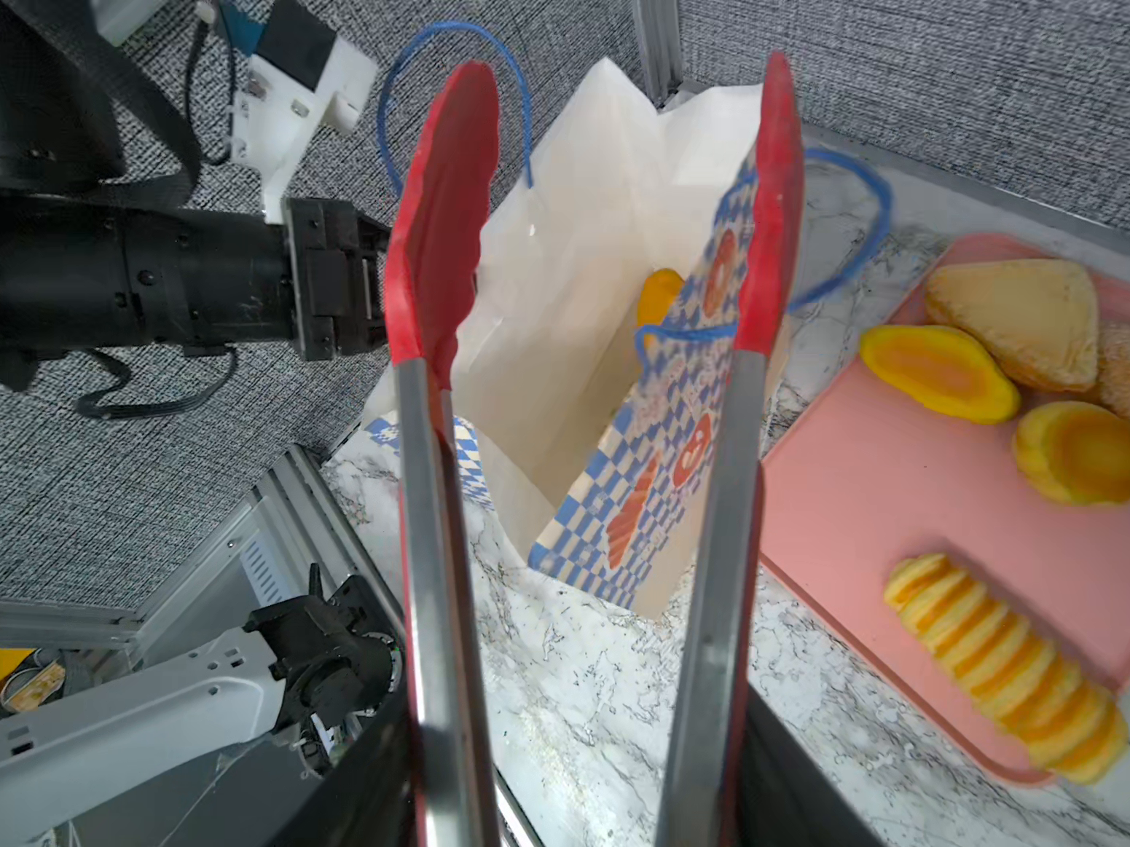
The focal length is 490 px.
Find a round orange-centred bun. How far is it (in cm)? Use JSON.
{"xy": [1086, 454], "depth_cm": 34.8}
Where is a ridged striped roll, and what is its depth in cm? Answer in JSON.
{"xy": [1002, 665], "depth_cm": 32.7}
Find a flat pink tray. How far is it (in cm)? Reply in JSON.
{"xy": [882, 492], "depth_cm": 42.5}
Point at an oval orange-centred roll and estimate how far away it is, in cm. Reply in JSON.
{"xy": [938, 375], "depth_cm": 41.1}
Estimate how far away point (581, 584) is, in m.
0.274
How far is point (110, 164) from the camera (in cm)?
19.5
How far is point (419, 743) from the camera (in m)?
0.074
